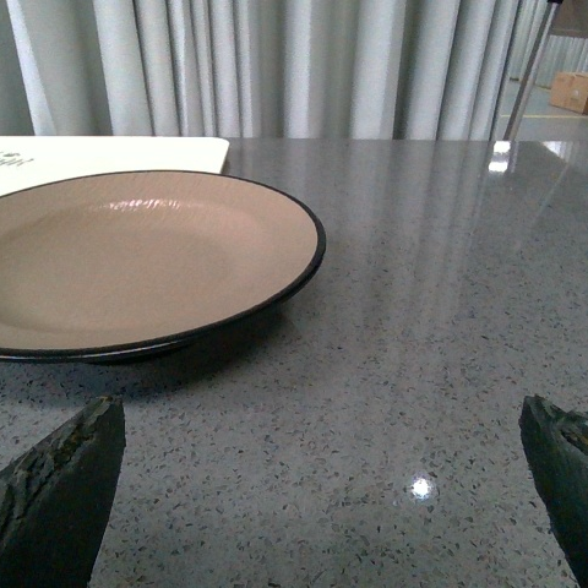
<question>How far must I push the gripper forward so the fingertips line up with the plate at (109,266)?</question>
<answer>18.9 cm</answer>
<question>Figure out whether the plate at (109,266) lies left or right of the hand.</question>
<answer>left</answer>
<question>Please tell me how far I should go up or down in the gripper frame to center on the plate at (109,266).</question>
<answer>down 6.1 cm</answer>
